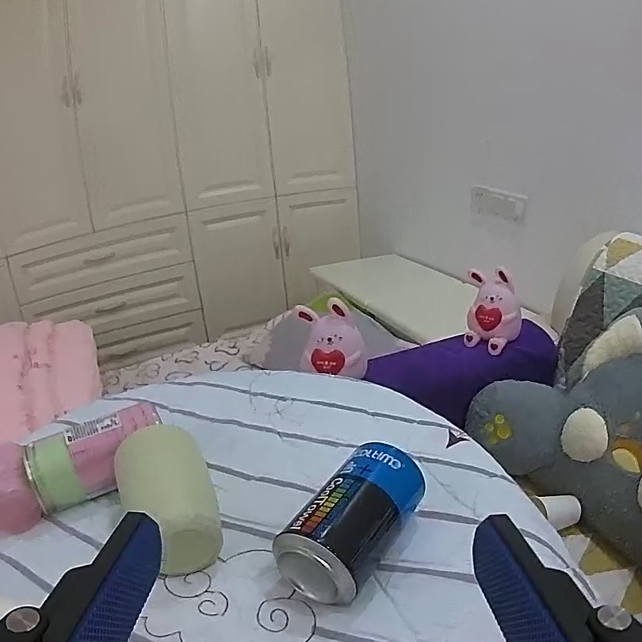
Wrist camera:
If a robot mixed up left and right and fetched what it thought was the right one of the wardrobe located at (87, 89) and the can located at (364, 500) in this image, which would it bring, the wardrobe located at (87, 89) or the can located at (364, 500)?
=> the wardrobe
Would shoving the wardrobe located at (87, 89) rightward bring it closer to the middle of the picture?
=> yes
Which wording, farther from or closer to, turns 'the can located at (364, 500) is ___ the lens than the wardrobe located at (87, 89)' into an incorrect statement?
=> farther from
